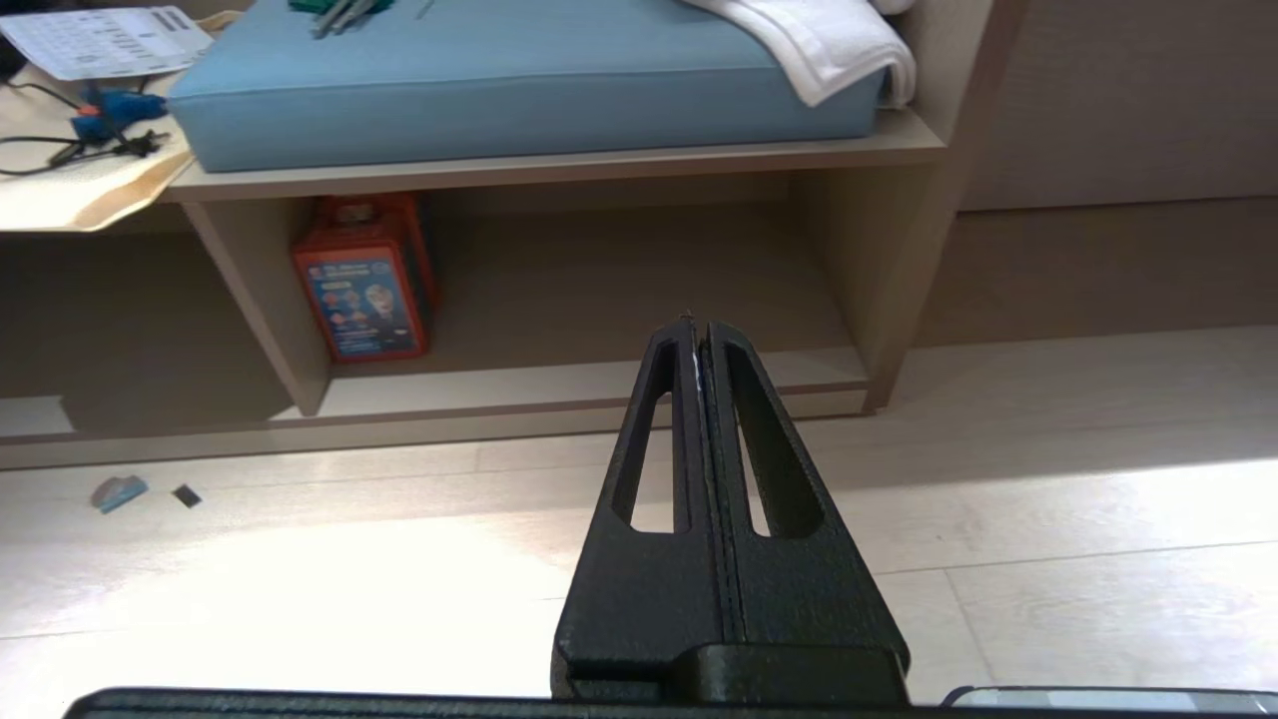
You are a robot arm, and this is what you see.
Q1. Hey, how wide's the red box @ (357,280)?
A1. 14.5 cm

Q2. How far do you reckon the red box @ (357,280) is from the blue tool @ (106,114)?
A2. 31.4 cm

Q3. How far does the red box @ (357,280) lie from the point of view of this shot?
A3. 88.2 cm

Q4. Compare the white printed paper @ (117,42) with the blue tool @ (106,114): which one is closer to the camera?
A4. The blue tool

